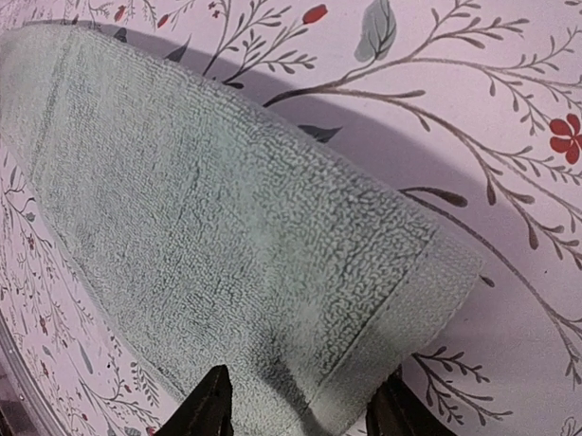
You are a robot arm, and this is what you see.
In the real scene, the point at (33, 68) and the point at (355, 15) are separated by 28.3 cm, point to point.
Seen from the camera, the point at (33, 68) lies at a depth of 20.3 cm.
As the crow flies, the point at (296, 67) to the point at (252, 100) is 2.0 cm.
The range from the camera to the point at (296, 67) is 10.2 cm.
